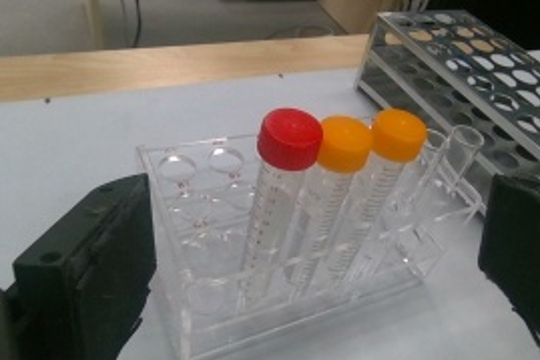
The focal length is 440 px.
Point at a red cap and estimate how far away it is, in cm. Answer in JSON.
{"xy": [292, 131], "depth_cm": 14.1}
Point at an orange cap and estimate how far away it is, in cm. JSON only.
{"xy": [346, 147], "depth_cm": 15.0}
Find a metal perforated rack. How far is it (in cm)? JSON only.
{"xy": [446, 67], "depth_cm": 31.2}
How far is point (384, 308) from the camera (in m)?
0.249
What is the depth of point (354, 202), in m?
0.188
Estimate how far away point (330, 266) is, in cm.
21.0
